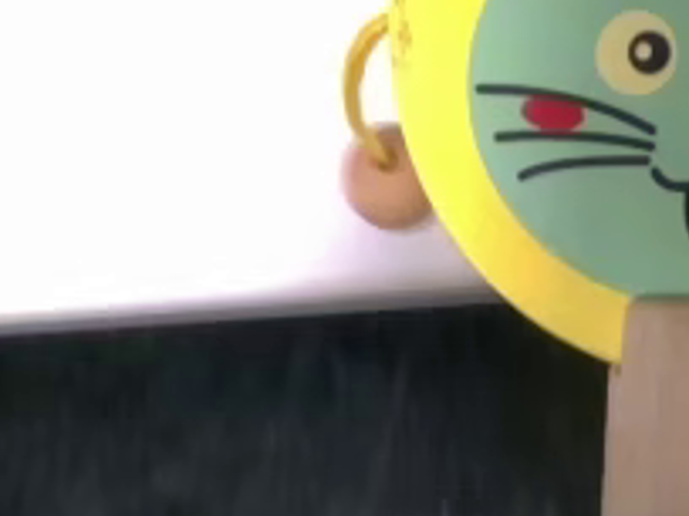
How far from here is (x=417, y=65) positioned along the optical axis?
0.304 ft

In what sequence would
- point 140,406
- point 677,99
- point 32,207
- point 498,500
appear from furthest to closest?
point 140,406 > point 498,500 > point 32,207 > point 677,99

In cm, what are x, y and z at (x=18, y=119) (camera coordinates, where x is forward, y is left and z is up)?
(16.9, 4.3, 1.8)

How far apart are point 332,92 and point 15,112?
0.044 metres

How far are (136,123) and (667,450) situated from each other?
103 mm

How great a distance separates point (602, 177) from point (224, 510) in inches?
6.84

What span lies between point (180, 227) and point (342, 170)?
0.024m

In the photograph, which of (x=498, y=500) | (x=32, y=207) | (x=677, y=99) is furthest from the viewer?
(x=498, y=500)

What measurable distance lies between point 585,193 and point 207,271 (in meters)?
0.082

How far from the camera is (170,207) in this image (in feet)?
0.532

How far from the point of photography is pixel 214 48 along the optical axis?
16.5cm

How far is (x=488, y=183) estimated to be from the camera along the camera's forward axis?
90mm

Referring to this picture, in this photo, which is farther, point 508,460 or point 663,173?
point 508,460

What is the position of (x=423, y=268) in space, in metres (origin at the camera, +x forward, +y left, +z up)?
(0.154, -0.011, -0.001)

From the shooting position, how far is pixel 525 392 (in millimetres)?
233

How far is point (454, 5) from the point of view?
9.0 centimetres

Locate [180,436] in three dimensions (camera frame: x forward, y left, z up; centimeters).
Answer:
(24.7, 3.4, -3.9)

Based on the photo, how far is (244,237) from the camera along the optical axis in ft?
0.523

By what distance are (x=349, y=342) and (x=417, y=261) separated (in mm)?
91

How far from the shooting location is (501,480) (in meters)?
0.231

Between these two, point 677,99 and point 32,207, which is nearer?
point 677,99

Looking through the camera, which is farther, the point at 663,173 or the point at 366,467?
the point at 366,467

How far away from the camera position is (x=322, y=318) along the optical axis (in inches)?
9.66
